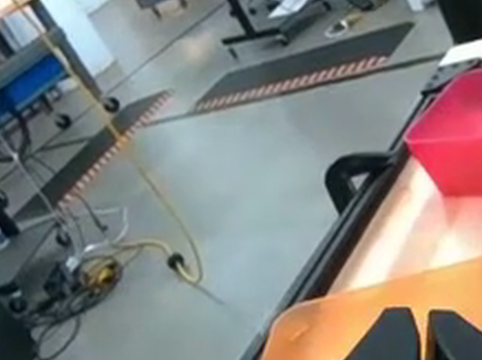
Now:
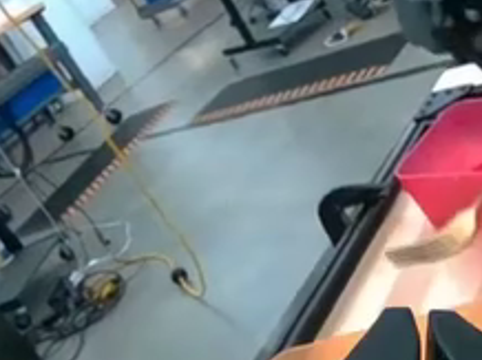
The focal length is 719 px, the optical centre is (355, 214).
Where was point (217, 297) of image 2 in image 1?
[214, 283]
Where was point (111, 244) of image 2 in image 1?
[108, 229]
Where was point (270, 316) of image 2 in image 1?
[269, 301]
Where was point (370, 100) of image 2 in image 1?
[369, 90]
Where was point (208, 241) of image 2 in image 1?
[206, 227]
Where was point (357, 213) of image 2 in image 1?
[363, 181]
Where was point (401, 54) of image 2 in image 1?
[401, 45]
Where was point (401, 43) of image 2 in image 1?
[401, 34]
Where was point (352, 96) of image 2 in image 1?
[352, 86]
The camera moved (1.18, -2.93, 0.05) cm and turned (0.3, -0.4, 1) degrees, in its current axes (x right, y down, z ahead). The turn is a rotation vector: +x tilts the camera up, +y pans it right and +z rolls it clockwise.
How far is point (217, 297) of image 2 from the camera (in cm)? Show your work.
Same point in image 1: (214, 283)
Lens distortion: small
Corrected for the turn = (214, 283) rotated by (-0.3, 0.4, -1) degrees = (220, 289)
Parallax in y = 289 - 297 = -8 px, too small to triangulate
Depth by eye ≈ 259.4 cm
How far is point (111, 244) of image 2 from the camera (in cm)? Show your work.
Same point in image 1: (108, 229)
Lens distortion: small
Corrected for the turn = (108, 229) rotated by (-0.3, 0.4, -1) degrees = (114, 237)
Parallax in y = 237 - 244 = -7 px, too small to triangulate
Depth by eye ≈ 342.8 cm
